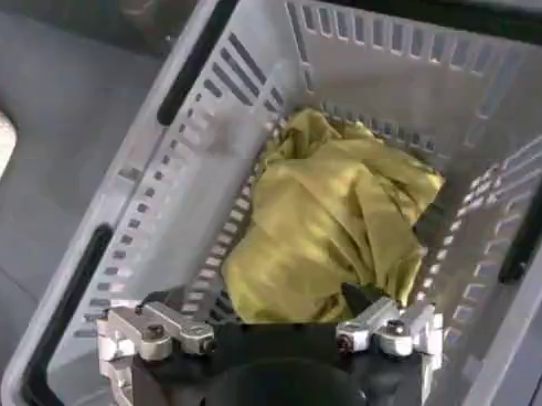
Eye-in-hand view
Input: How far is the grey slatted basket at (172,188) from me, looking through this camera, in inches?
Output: 13.8 inches
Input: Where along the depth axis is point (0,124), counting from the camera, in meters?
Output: 0.689 meters
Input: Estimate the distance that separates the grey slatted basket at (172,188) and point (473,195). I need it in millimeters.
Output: 316 millimeters
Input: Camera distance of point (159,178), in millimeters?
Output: 333 millimeters
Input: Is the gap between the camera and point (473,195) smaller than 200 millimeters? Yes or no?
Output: no
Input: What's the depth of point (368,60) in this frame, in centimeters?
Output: 34.4 centimeters
